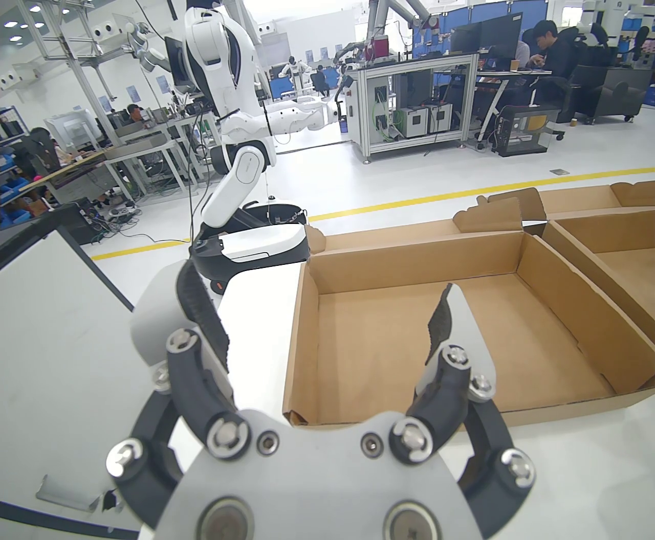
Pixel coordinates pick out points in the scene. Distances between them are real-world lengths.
Input: Compute the norm of the vector from the point at (69,94) to the point at (213,232). Tell me briefly.
Output: Best guess: 4.85 m.
Input: From the point at (99,251), how far is the point at (364,130)? Answer in a sentence.
Output: I'd say 3.10 m.
Input: From where this photo was taken, how far away is the point at (136,78)? Tell me briefly.
Output: 3.93 m or so.
Input: How far away from the viewer does the point at (106,72) sit? Tell me briefly.
Output: 3.82 m or so.
Input: Now determine: the point at (69,94) or the point at (196,322), which is farther from the camera? Answer in a sentence.
Output: It's the point at (69,94).
Input: Give me the depth of the point at (213,232). Tell me briefly.
Output: Roughly 1.43 m.
